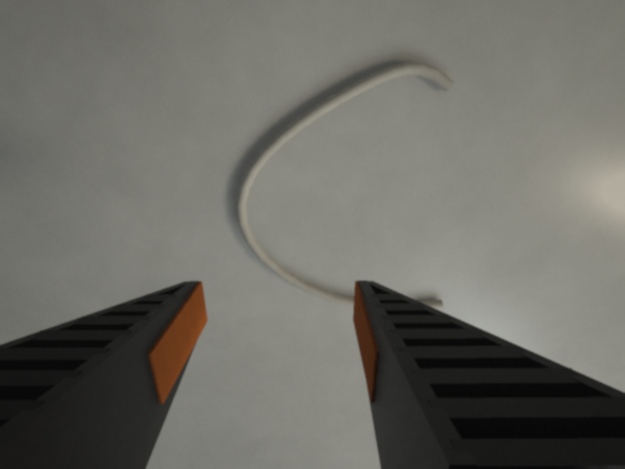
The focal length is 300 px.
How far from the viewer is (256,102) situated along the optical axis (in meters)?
0.16

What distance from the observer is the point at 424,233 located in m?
0.19

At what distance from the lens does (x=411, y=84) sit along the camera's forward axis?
0.16 meters

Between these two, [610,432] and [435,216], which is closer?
[610,432]

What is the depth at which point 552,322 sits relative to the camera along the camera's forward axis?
0.23m

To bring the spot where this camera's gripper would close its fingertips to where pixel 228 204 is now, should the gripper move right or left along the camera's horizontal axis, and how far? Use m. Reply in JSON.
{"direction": "left", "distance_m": 0.042}

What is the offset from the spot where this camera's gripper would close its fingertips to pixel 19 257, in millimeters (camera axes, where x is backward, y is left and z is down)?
(-98, 178, -6)

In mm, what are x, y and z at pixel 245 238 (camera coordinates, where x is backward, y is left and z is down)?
(-184, 42, 3)

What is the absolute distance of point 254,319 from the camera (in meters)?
0.21

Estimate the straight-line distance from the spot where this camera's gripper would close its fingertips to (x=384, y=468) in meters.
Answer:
0.05

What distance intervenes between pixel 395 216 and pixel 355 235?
0.090 ft

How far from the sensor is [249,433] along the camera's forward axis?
260 millimetres

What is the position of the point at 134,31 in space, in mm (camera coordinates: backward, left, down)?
(-147, 88, -100)

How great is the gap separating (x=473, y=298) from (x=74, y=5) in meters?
0.29

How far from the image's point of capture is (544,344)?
0.764 ft

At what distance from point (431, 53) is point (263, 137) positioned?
0.10m

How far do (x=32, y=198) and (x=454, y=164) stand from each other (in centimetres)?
25.2

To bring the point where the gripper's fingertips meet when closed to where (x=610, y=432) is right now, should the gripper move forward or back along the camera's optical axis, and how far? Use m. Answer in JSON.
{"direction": "back", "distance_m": 0.054}

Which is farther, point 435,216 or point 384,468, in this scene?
point 435,216

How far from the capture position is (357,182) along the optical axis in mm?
179

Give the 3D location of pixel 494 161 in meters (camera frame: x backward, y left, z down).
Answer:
(-0.177, -0.109, -0.044)

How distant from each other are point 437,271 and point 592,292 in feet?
0.39

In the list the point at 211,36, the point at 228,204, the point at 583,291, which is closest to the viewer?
the point at 211,36

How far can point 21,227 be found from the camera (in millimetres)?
182

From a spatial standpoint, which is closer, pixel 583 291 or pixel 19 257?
pixel 19 257

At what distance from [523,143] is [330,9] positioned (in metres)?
0.13

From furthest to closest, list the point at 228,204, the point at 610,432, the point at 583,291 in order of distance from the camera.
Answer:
the point at 583,291, the point at 228,204, the point at 610,432
